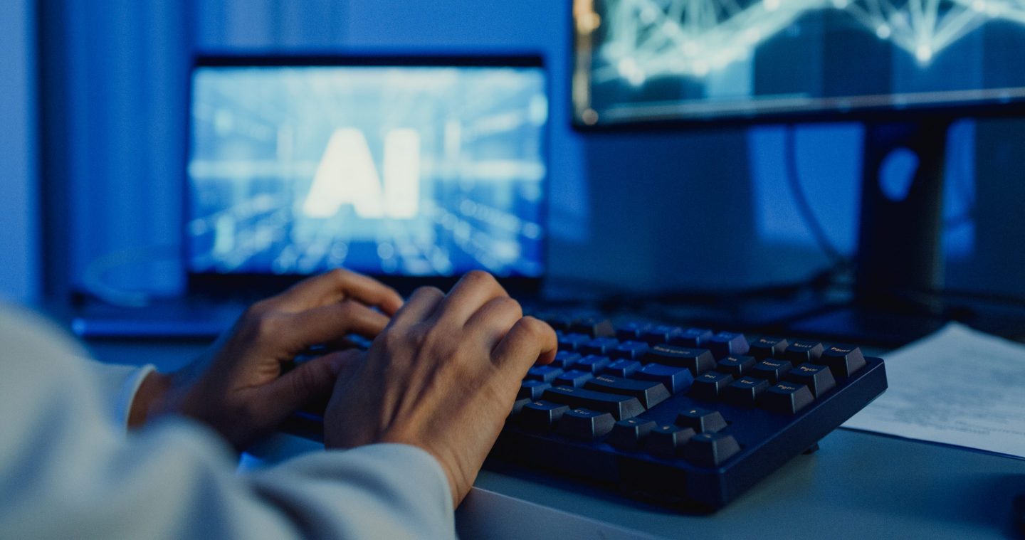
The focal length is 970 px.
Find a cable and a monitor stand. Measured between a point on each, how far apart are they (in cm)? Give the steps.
Cable: at (803, 200), depth ~ 87.4 cm
Monitor stand: at (894, 239), depth ~ 72.4 cm
Offset across the image ~ 4.6 cm
Depth offset = 87.4 - 72.4 = 15.0 cm
Distance = sqrt(offset across the image**2 + depth offset**2) = sqrt(4.6**2 + 15.0**2) = 15.7 cm
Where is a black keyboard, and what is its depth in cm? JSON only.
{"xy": [675, 408], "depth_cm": 43.2}
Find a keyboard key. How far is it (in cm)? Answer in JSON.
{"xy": [596, 400], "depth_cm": 42.8}
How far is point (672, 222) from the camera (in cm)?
93.8
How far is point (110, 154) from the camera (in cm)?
102.9
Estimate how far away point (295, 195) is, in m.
0.85
